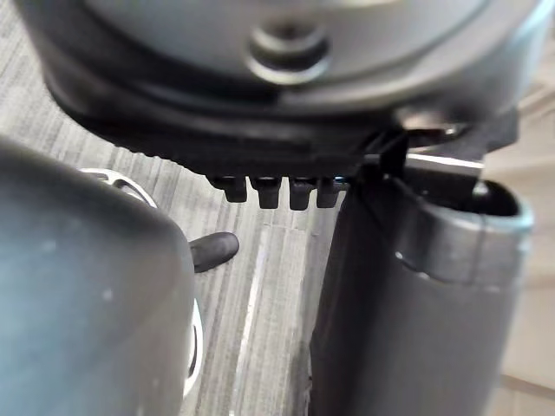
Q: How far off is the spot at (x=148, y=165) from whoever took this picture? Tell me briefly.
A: That's 551 mm.
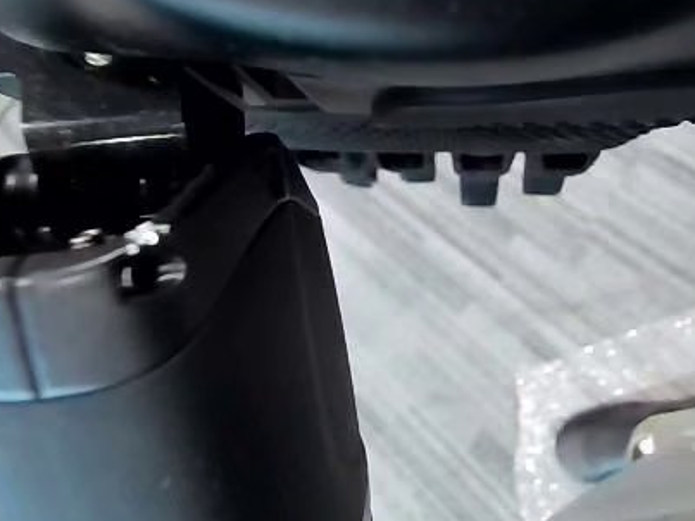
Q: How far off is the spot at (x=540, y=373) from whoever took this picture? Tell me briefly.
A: That's 584 mm.
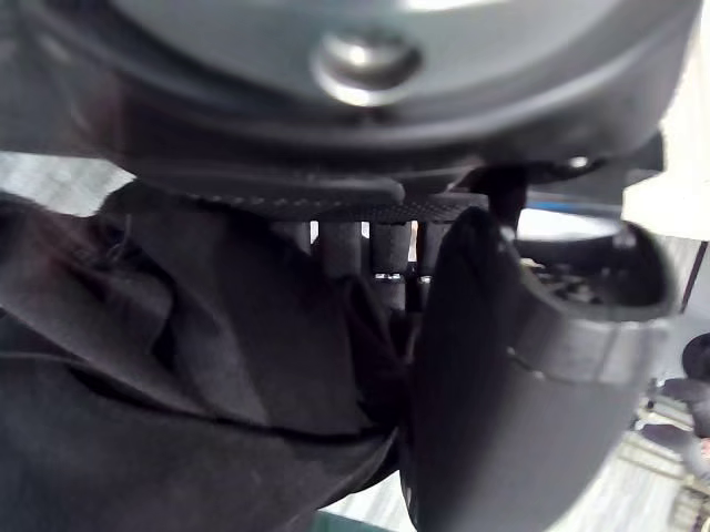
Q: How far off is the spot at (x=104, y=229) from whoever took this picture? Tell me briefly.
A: That's 71 mm.
